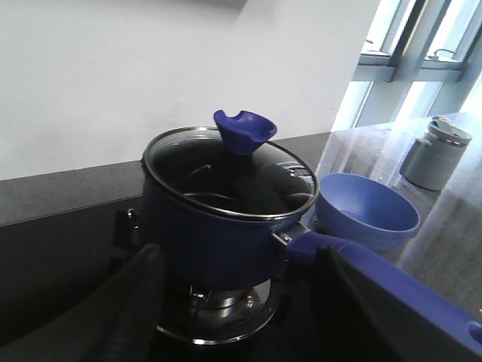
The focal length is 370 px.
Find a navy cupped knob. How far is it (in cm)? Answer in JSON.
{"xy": [245, 130], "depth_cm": 34.6}
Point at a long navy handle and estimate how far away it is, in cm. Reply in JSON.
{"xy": [392, 281], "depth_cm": 22.4}
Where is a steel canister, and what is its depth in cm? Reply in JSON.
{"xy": [431, 150], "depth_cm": 74.1}
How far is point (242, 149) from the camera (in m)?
0.333
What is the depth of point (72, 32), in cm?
45.8
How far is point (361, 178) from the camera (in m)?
0.583
